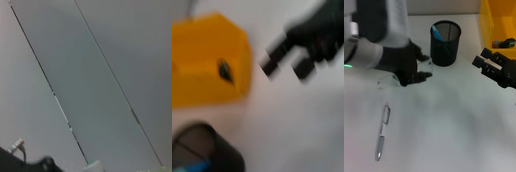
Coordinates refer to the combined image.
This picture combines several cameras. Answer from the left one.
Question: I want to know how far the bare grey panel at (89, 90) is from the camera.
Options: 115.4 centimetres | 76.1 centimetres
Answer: 76.1 centimetres

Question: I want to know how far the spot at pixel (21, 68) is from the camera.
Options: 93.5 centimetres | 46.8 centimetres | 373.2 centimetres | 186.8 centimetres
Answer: 93.5 centimetres

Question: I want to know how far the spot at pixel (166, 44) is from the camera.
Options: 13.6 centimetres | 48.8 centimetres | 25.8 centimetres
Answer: 48.8 centimetres

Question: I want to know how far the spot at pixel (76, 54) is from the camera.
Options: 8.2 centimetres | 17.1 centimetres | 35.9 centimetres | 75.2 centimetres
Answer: 75.2 centimetres

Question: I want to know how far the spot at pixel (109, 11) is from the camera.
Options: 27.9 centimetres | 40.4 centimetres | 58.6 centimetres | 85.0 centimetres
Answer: 58.6 centimetres

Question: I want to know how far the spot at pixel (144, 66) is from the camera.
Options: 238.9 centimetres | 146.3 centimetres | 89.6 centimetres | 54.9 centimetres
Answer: 54.9 centimetres

